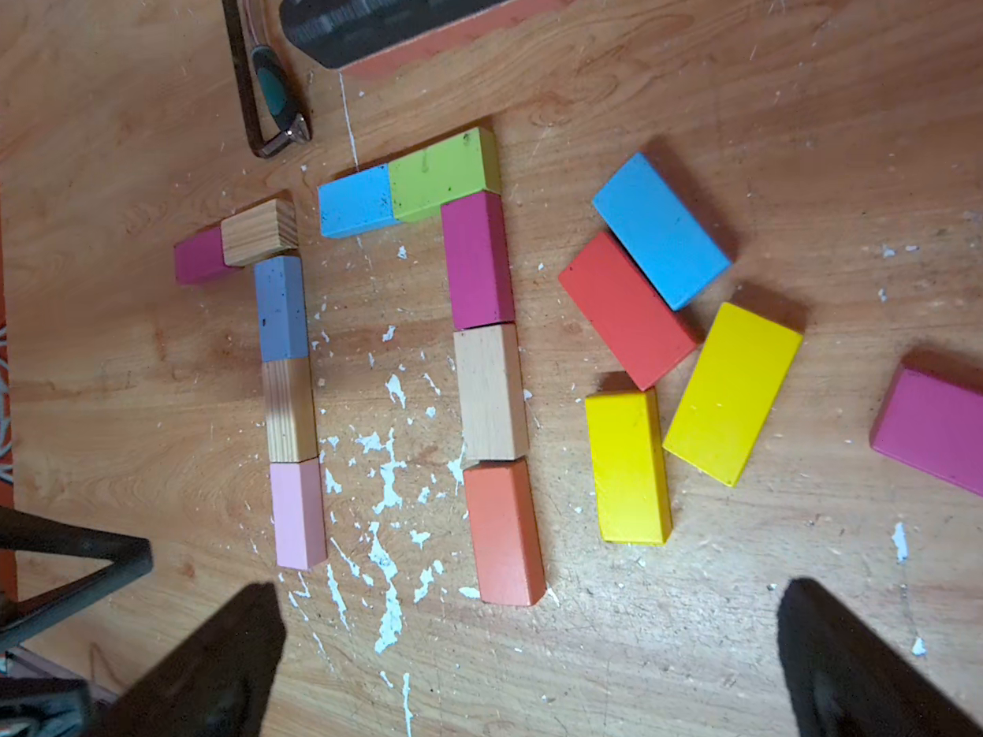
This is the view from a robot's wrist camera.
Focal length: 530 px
Tool tip moves 8 centimeters along its heading. Still short of the plain pale wood block @ (489, 392) afterwards?
A. No
B. Yes
Answer:
B.
Should the end effector go left or right so it's aligned with the plain pale wood block @ (489, 392)?
A. right
B. left
Answer:
B.
how far is the light blue block @ (355, 201) away from the gripper tips
A. 13.8 centimeters
B. 25.4 centimeters
Answer:
B.
my fingertips and the orange block @ (503, 531), less than 36 centimeters apart?
A. Yes
B. No
Answer:
A.
Find the left/right offset of the pale pink block @ (299, 515) relative to the tips of the gripper.
A. 14.5 centimeters to the left
B. 14.5 centimeters to the right
Answer:
A.
Find: distance between gripper tips and the lime green block @ (447, 171).
A. 61.9 centimeters
B. 21.3 centimeters
C. 105.7 centimeters
D. 36.3 centimeters
Answer:
B.
Tell me the gap between the fingertips and the magenta block @ (476, 260).
A. 26.7 centimeters
B. 12.5 centimeters
C. 18.3 centimeters
Answer:
C.
